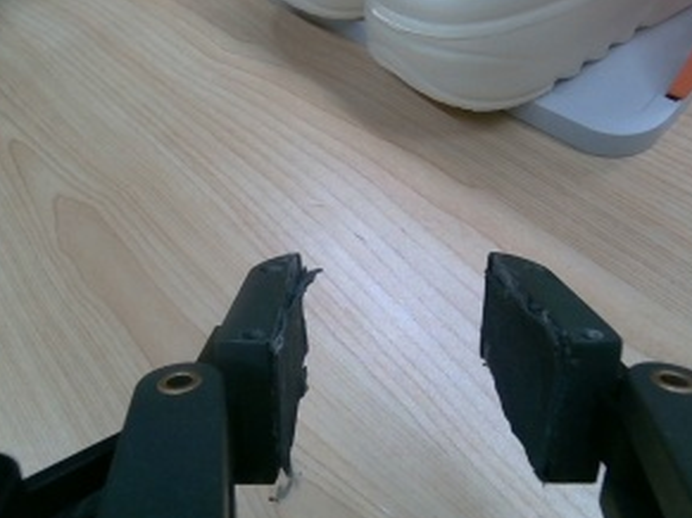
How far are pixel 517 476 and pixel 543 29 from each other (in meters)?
0.152

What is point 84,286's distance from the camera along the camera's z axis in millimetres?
218

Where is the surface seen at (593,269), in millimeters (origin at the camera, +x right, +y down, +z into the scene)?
(88, 4, 182)

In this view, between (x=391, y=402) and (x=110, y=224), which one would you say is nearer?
(x=391, y=402)

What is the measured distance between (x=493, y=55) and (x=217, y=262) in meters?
0.132

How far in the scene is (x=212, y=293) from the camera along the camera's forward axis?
0.205m

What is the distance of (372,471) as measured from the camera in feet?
0.525

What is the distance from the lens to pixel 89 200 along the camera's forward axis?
0.244 metres

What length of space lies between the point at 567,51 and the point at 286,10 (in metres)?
0.165

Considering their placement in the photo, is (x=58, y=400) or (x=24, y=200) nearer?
(x=58, y=400)

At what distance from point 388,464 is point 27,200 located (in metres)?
0.213

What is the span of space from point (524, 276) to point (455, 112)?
15.7 cm

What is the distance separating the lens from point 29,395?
196 mm

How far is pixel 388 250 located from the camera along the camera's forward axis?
0.659ft

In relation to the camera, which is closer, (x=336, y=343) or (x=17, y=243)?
(x=336, y=343)

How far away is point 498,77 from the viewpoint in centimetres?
19.4

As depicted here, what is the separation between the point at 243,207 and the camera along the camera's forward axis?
22.5 centimetres

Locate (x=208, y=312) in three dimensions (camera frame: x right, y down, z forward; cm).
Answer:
(-5.3, 2.1, 20.1)

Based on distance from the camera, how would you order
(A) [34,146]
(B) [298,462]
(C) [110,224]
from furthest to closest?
(A) [34,146]
(C) [110,224]
(B) [298,462]

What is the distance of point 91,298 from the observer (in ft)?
0.705

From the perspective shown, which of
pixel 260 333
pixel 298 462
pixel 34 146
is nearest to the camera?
pixel 260 333

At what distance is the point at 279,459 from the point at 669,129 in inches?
8.25

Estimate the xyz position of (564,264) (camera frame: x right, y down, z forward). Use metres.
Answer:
(0.079, 0.002, 0.185)
